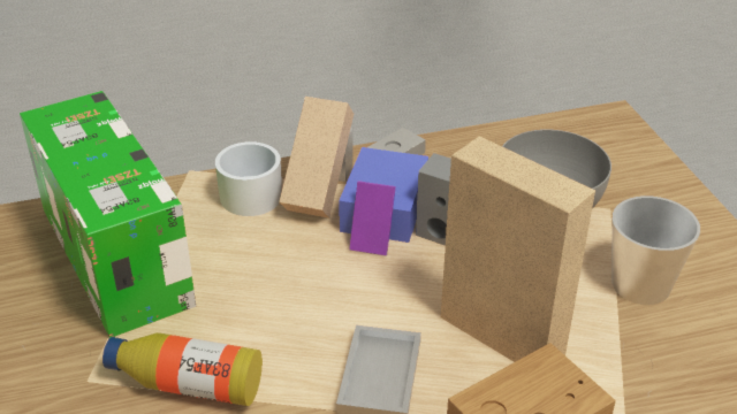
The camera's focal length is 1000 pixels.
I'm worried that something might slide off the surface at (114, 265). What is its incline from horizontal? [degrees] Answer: 90°
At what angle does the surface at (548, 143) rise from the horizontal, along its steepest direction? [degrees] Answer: 83°
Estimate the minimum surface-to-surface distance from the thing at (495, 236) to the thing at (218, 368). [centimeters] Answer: 19 cm
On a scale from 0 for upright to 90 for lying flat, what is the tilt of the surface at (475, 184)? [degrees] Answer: 0°
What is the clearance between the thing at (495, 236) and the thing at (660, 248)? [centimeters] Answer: 10 cm
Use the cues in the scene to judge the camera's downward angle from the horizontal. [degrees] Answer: 38°
